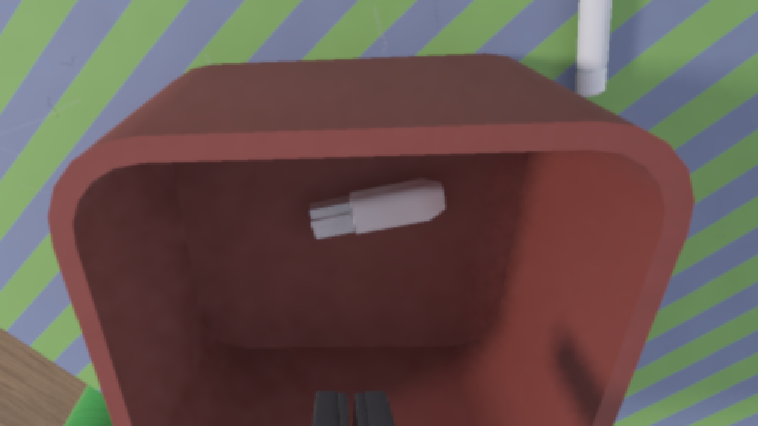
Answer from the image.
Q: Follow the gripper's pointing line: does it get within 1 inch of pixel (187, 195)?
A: no
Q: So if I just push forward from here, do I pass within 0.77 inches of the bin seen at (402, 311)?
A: no
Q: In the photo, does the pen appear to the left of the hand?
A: no
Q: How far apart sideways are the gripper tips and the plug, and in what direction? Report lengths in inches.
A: right by 0.6 inches
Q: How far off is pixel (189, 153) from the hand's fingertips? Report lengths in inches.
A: 2.8 inches
